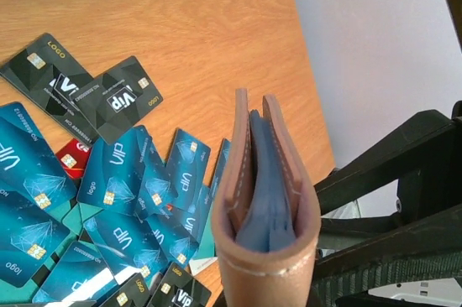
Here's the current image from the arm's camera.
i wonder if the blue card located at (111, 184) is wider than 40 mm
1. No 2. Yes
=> 2. Yes
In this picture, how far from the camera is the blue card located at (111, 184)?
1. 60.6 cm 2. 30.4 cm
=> 2. 30.4 cm
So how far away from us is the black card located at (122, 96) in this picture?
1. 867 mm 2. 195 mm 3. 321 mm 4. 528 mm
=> 3. 321 mm
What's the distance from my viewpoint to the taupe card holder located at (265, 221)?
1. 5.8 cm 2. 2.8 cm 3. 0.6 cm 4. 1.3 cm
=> 1. 5.8 cm
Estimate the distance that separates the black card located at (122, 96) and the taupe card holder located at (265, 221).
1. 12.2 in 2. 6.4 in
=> 1. 12.2 in
